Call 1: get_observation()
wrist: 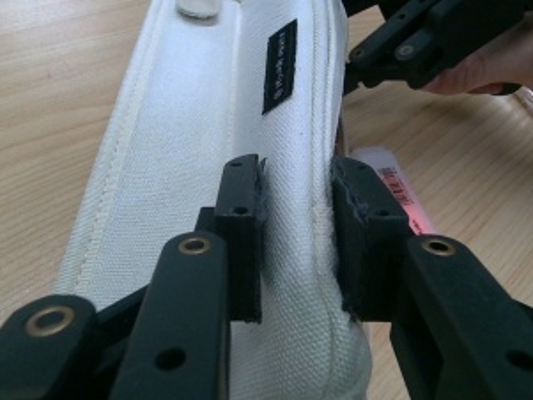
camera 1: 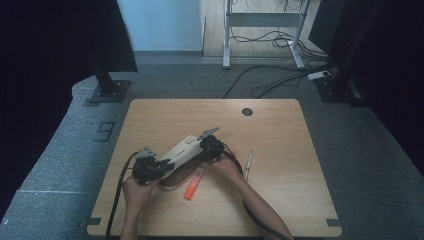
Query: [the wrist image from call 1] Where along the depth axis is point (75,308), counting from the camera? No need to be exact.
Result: Estimated at 62 millimetres.
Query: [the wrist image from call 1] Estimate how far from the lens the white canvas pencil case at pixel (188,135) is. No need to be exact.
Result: 188 millimetres.
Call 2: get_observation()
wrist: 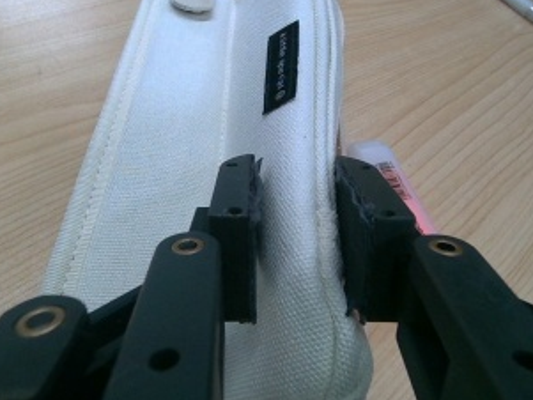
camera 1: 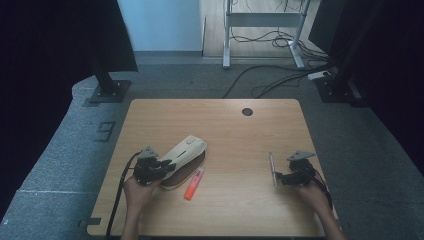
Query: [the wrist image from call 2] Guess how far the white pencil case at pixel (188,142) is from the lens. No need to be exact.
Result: Looks like 184 millimetres.
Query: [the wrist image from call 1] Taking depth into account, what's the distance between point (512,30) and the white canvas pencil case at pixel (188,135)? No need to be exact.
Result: About 161 millimetres, straight-line.
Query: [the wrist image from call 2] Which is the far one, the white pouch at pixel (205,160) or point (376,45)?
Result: The farther one is point (376,45).
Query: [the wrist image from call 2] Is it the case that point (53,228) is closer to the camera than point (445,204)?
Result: yes
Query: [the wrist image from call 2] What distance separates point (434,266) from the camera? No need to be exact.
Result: Maybe 69 millimetres.
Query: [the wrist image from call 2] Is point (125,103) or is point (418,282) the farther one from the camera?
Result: Probably point (125,103).
